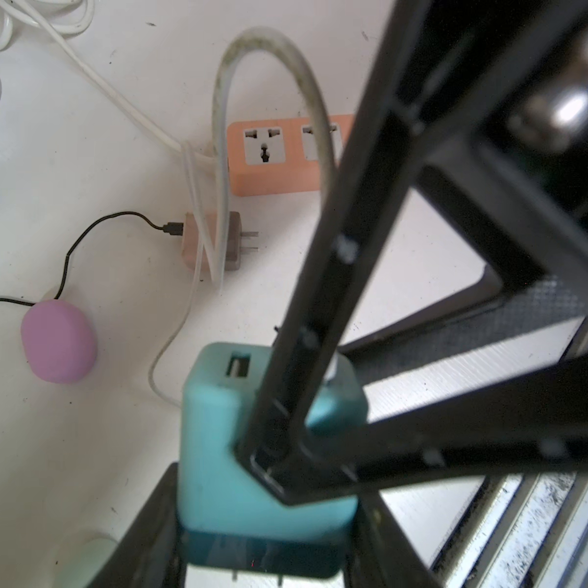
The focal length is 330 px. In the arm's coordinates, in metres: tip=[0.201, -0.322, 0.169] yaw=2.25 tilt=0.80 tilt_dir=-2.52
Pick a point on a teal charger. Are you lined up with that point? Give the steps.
Teal charger: pixel (228, 458)
Where the gripper would land, going straight down: (265, 478)
Offset right in the picture ≈ -0.009 m
Offset up in the picture ≈ 0.008 m
Picture right, in the arm's axes = (cos(yaw), sin(yaw)) = (cos(2.25), sin(2.25)) = (-0.628, 0.778)
Picture up, in the arm's axes = (-sin(yaw), cos(yaw)) = (-0.778, -0.628)
Move = offset right · picture right + offset up · picture up = -0.009 · (-0.628, 0.778) + 0.008 · (-0.778, -0.628) = (-0.001, -0.012) m
Goal = tip + move = (0.201, -0.322) + (-0.001, -0.012) = (0.200, -0.334) m
Length of the move = √((-0.001)² + (-0.012)²) = 0.012 m
Lined up (within 0.02 m)? 0.012 < 0.02, so yes
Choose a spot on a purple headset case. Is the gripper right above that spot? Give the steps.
Purple headset case: pixel (59, 340)
Where the gripper would land, going straight down: (265, 478)
Offset right in the picture ≈ -0.137 m
Offset up in the picture ≈ 0.062 m
Picture right, in the arm's axes = (cos(yaw), sin(yaw)) = (cos(2.25), sin(2.25)) = (-0.628, 0.778)
Picture up, in the arm's axes = (-sin(yaw), cos(yaw)) = (-0.778, -0.628)
Move = offset right · picture right + offset up · picture up = -0.137 · (-0.628, 0.778) + 0.062 · (-0.778, -0.628) = (0.038, -0.146) m
Goal = tip + move = (0.201, -0.322) + (0.038, -0.146) = (0.239, -0.468) m
Length of the move = √(0.038² + (-0.146)²) = 0.151 m
Lined up (within 0.02 m)? 0.151 ≥ 0.02, so no
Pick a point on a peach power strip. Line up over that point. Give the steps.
Peach power strip: pixel (280, 158)
Where the gripper would land, going straight down: (265, 478)
Offset right in the picture ≈ 0.020 m
Offset up in the picture ≈ 0.203 m
Picture right, in the arm's axes = (cos(yaw), sin(yaw)) = (cos(2.25), sin(2.25)) = (-0.628, 0.778)
Picture up, in the arm's axes = (-sin(yaw), cos(yaw)) = (-0.778, -0.628)
Move = offset right · picture right + offset up · picture up = 0.020 · (-0.628, 0.778) + 0.203 · (-0.778, -0.628) = (-0.170, -0.112) m
Goal = tip + move = (0.201, -0.322) + (-0.170, -0.112) = (0.031, -0.434) m
Length of the move = √((-0.170)² + (-0.112)²) = 0.204 m
Already lined up (within 0.02 m)? 0.204 ≥ 0.02, so no
